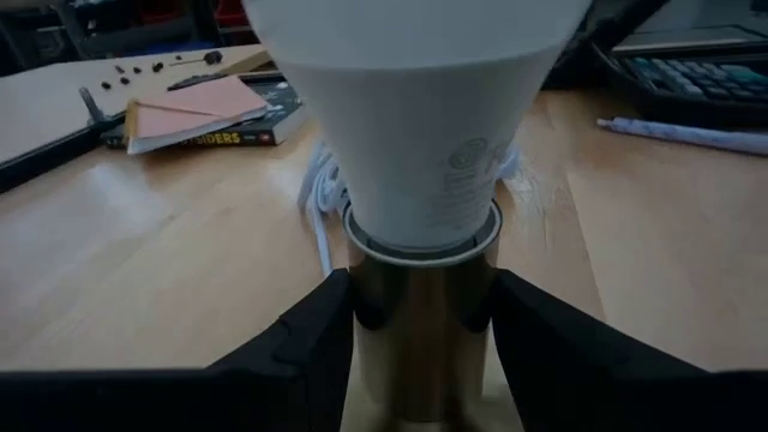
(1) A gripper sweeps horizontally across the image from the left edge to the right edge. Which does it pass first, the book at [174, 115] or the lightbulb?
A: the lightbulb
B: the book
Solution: B
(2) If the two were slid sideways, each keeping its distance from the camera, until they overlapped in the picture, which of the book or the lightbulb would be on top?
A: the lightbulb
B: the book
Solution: A
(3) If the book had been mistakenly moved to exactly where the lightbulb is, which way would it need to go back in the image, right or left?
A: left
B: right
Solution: A
